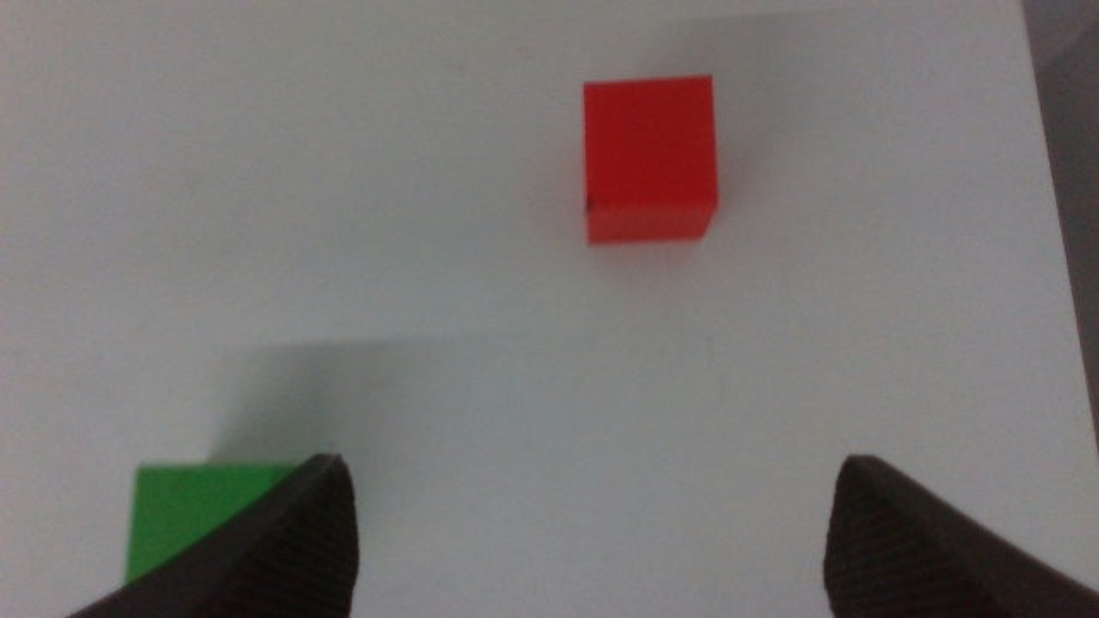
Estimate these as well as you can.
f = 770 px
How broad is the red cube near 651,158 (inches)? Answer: 1.9 inches
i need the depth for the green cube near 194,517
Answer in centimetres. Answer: 27.0 centimetres
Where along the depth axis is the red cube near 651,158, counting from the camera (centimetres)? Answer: 28.9 centimetres
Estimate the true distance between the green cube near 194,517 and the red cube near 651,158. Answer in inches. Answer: 8.1 inches
